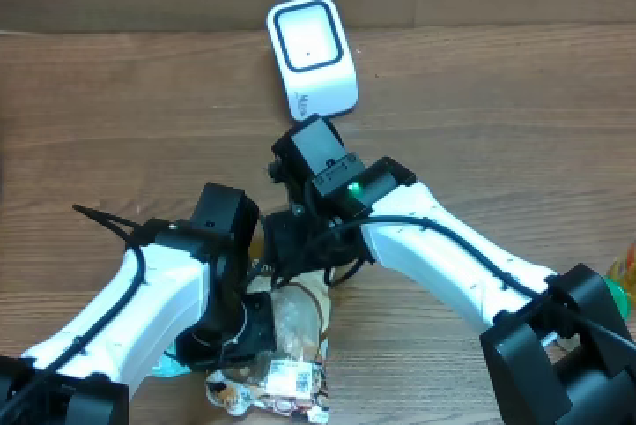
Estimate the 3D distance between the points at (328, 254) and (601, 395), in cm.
34.8
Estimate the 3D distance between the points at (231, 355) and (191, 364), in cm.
4.2
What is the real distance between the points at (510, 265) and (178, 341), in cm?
37.9
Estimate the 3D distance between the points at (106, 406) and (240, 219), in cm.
32.6
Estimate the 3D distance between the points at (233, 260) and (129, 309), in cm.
14.2
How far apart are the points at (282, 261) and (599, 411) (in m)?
0.390
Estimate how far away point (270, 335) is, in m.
0.805
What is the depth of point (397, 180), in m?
0.676
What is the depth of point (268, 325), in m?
0.810
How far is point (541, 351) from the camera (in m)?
0.528
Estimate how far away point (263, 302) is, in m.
0.820
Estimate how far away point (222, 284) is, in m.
0.658
